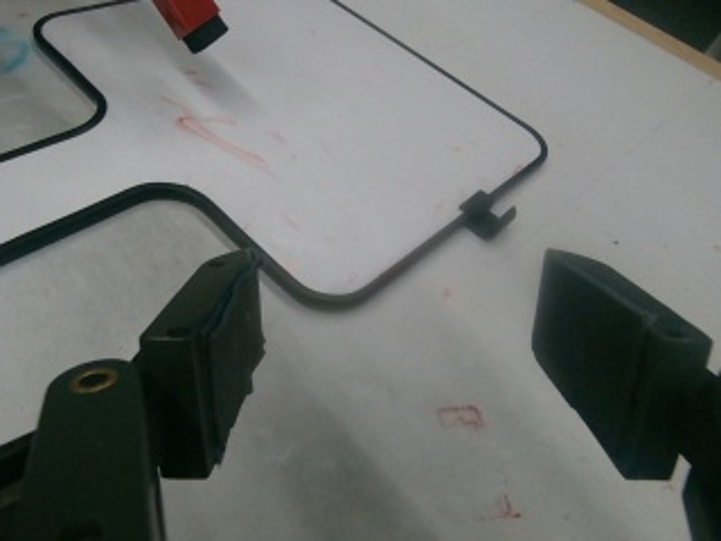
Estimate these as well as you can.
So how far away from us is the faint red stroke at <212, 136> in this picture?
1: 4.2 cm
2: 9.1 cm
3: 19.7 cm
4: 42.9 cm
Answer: 3
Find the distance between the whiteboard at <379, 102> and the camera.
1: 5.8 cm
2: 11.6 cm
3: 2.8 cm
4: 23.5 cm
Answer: 4
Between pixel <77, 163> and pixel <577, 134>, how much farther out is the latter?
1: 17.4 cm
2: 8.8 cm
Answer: 2
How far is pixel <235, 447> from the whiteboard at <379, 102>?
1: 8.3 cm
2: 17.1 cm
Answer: 2
